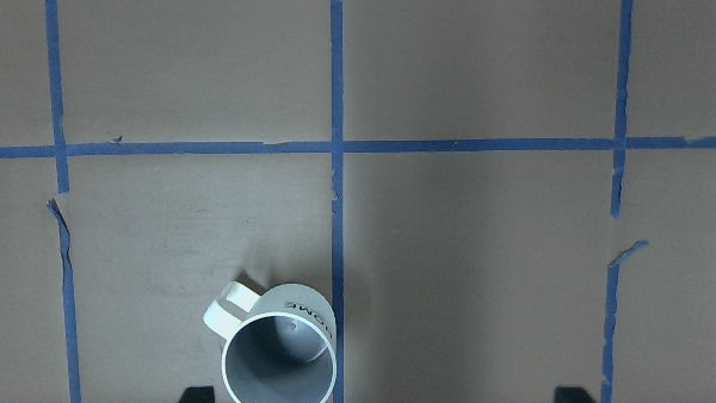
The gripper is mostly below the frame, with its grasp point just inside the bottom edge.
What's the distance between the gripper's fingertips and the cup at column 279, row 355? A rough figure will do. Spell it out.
thirty-five centimetres
